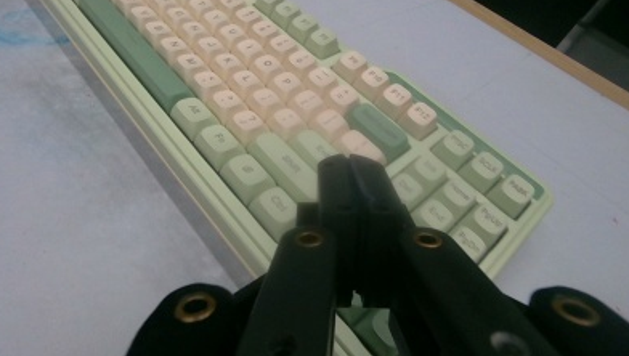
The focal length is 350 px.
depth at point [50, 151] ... 181 mm.
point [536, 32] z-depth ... 1420 mm.
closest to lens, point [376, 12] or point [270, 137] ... Point [270, 137].
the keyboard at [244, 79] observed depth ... 201 mm.
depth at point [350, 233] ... 81 mm.
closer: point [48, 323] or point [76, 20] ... Point [48, 323].
